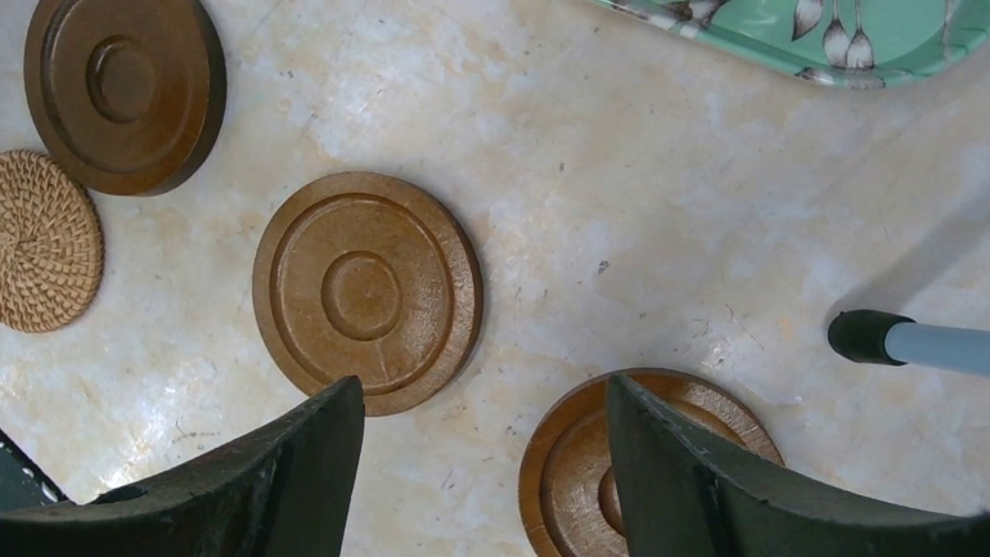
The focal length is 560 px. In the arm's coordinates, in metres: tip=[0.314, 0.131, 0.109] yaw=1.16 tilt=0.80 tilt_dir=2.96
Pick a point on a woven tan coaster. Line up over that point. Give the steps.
Woven tan coaster: pixel (27, 228)
Going straight down, the gripper lands at: (538, 340)
Error right in the picture ≈ -0.276 m
Error up in the picture ≈ 0.049 m
Picture right, in the arm's axes = (cos(yaw), sin(yaw)) = (cos(1.16), sin(1.16)) = (0.399, 0.917)
Picture up, in the arm's axes = (-sin(yaw), cos(yaw)) = (-0.917, 0.399)
Move = error right · picture right + error up · picture up = -0.276 · (0.399, 0.917) + 0.049 · (-0.917, 0.399) = (-0.155, -0.234) m
New position = tip + move = (0.314, 0.131) + (-0.155, -0.234) = (0.159, -0.103) m
Length of the move = √((-0.155)² + (-0.234)²) = 0.281 m
Lined up before the move (within 0.02 m)? 0.281 ≥ 0.02, so no
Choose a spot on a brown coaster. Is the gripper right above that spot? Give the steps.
Brown coaster: pixel (368, 288)
Going straight down, the gripper lands at: (538, 340)
Error right in the picture ≈ -0.077 m
Error up in the picture ≈ 0.020 m
Picture right, in the arm's axes = (cos(yaw), sin(yaw)) = (cos(1.16), sin(1.16)) = (0.399, 0.917)
Picture up, in the arm's axes = (-sin(yaw), cos(yaw)) = (-0.917, 0.399)
Move = error right · picture right + error up · picture up = -0.077 · (0.399, 0.917) + 0.020 · (-0.917, 0.399) = (-0.049, -0.063) m
New position = tip + move = (0.314, 0.131) + (-0.049, -0.063) = (0.265, 0.068) m
Length of the move = √((-0.049)² + (-0.063)²) = 0.080 m
Lined up (within 0.02 m)? 0.080 ≥ 0.02, so no
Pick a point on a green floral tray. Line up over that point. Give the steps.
Green floral tray: pixel (849, 44)
Going straight down, the gripper lands at: (538, 340)
Error right in the picture ≈ 0.112 m
Error up in the picture ≈ 0.112 m
Picture right, in the arm's axes = (cos(yaw), sin(yaw)) = (cos(1.16), sin(1.16)) = (0.399, 0.917)
Picture up, in the arm's axes = (-sin(yaw), cos(yaw)) = (-0.917, 0.399)
Move = error right · picture right + error up · picture up = 0.112 · (0.399, 0.917) + 0.112 · (-0.917, 0.399) = (-0.058, 0.147) m
New position = tip + move = (0.314, 0.131) + (-0.058, 0.147) = (0.256, 0.278) m
Length of the move = √((-0.058)² + 0.147²) = 0.158 m
Lined up before the move (within 0.02 m)? 0.158 ≥ 0.02, so no
